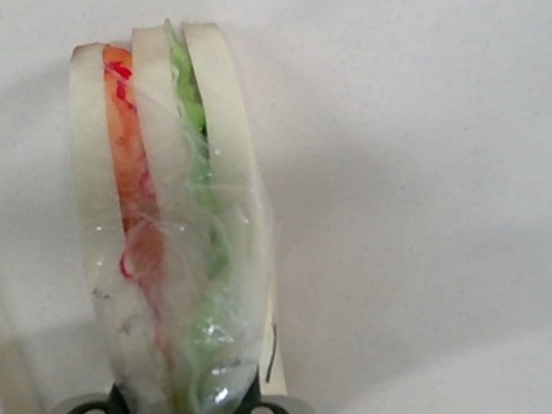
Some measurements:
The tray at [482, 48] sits 19 cm from the camera.
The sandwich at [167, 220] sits 14 cm from the camera.
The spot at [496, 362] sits 22 cm from the camera.
